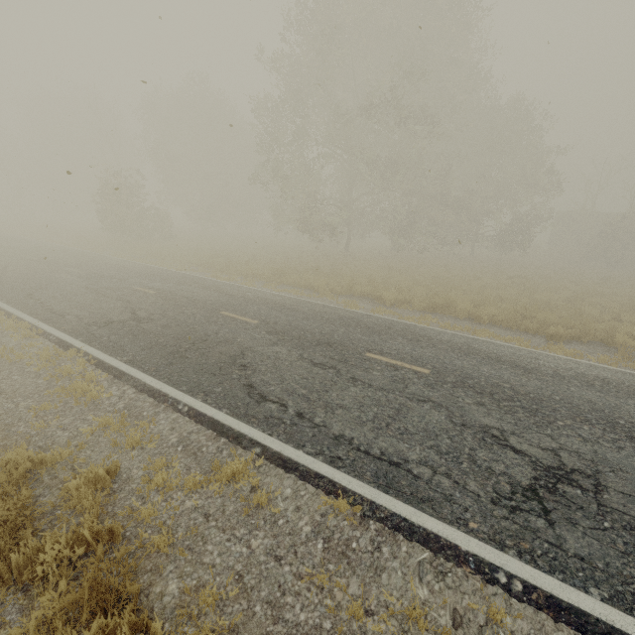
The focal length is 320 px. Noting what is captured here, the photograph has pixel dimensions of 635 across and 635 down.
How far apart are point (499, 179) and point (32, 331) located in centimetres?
3096

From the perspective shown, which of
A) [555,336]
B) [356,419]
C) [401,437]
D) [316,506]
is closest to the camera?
[316,506]

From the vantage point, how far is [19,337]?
784cm

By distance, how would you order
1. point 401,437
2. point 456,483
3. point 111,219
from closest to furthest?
1. point 456,483
2. point 401,437
3. point 111,219

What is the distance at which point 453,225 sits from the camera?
1174 inches

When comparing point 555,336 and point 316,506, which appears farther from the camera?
point 555,336

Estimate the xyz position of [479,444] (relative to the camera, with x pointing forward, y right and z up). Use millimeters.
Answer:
(4867, 2487, -1954)

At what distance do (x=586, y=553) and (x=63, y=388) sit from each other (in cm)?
815

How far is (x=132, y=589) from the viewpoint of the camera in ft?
8.71

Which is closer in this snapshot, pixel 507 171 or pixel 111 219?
pixel 111 219

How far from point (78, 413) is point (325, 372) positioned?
4.46 meters

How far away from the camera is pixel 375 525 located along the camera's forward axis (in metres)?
3.71

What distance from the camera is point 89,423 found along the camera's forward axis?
17.0ft

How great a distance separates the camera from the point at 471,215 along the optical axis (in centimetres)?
2556

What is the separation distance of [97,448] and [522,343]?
1101 cm

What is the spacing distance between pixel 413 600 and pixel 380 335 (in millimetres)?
6428

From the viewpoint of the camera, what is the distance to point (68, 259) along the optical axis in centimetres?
1705

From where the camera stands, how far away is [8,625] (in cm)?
269

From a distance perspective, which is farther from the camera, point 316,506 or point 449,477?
point 449,477

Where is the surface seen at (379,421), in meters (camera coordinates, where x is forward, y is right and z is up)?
(5.30, 1.04, -1.73)

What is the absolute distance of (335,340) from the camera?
8.41 m
